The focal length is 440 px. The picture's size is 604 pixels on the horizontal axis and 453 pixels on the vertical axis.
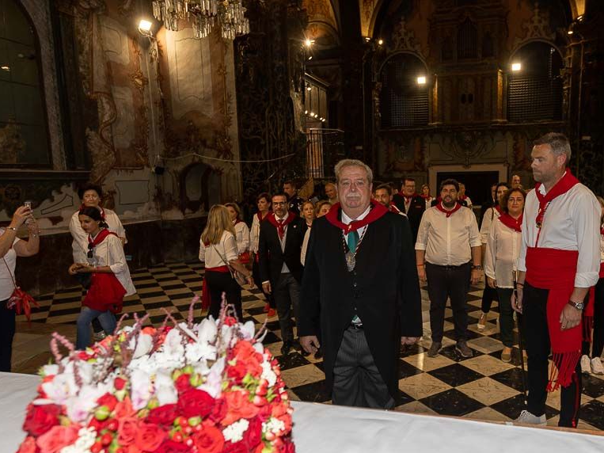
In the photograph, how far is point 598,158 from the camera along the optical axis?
48.6 ft

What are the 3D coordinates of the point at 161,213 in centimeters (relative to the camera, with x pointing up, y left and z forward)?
(35, 383, 1332)

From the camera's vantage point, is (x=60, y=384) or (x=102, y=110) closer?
(x=60, y=384)

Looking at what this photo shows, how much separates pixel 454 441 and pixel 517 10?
66.2ft

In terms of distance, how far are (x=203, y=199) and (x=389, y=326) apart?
38.9 feet

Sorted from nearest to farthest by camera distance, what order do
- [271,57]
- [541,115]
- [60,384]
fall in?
[60,384], [271,57], [541,115]

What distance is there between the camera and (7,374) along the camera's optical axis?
2.46 metres

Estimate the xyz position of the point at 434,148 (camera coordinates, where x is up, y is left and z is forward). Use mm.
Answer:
(3414, -5834, 18903)

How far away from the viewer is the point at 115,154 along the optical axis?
39.2 ft

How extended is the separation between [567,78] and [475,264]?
1483 centimetres

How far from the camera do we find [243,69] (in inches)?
454

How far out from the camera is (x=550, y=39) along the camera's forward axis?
54.9 feet

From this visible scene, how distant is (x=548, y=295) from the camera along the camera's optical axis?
279 centimetres

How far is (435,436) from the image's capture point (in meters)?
1.56

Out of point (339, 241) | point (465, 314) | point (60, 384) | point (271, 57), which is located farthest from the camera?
point (271, 57)

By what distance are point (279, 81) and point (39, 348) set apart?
8.06 m

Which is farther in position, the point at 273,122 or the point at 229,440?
the point at 273,122

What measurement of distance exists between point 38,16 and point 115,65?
202cm

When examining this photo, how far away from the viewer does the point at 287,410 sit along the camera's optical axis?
132cm

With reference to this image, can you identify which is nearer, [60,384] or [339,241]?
[60,384]

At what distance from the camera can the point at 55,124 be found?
10508mm

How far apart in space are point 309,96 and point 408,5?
591cm

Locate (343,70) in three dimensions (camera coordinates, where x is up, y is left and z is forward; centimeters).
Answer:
(643, -180, 1848)
